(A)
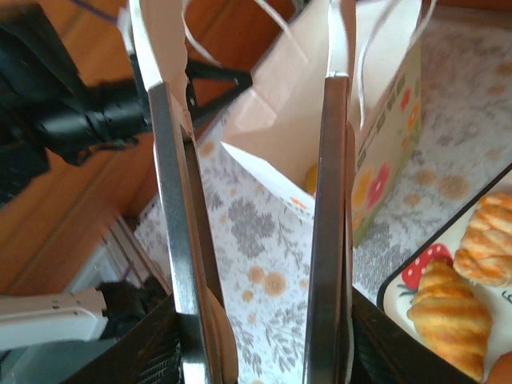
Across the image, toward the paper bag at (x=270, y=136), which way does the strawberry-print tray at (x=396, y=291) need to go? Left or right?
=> Left
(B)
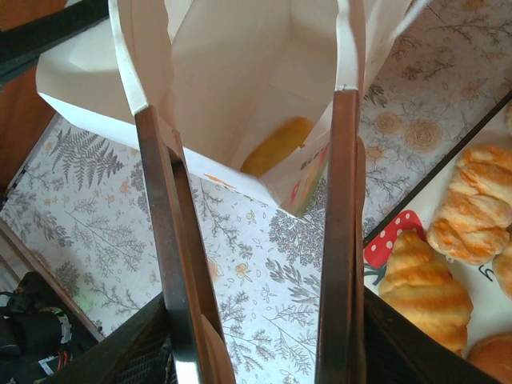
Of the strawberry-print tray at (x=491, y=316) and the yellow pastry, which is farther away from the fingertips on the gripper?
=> The strawberry-print tray
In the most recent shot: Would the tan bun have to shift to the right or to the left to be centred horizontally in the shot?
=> Left
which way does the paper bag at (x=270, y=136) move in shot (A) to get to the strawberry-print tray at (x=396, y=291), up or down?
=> Down
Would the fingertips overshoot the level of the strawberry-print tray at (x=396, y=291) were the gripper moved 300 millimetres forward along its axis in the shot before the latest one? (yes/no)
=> Yes
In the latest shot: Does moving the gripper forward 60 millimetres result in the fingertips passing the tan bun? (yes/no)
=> No
